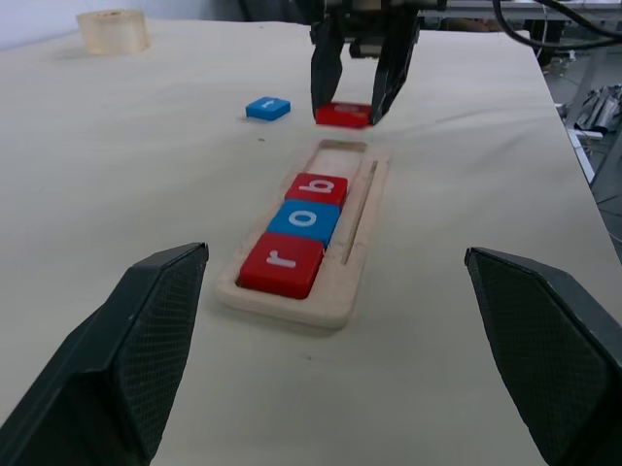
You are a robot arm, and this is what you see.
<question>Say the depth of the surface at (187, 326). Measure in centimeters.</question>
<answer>8.9</answer>
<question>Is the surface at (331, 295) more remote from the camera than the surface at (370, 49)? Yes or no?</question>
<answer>No</answer>
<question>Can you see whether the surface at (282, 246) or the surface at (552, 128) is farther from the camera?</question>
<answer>surface at (552, 128)</answer>
